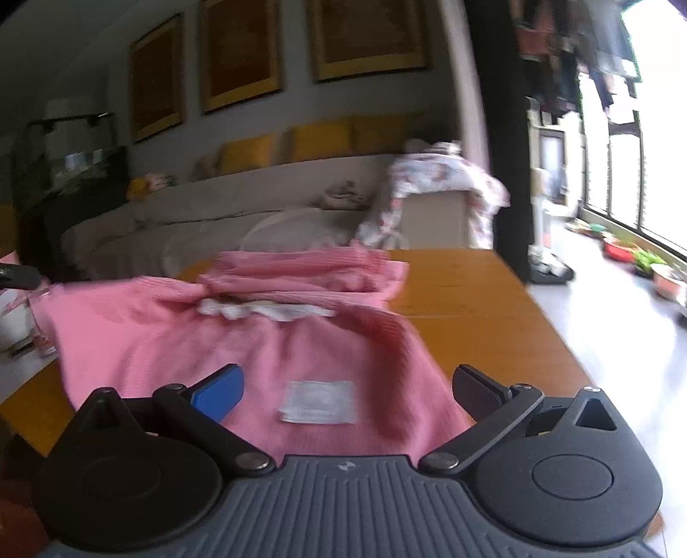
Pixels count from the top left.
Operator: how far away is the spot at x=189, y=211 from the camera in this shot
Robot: Roughly 202.1 cm.
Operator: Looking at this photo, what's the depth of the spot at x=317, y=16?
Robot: Roughly 152.3 cm.
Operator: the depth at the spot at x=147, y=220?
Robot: Roughly 214.3 cm.
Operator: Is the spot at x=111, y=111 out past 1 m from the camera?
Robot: Yes.
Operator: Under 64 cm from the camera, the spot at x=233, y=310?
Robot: Yes.
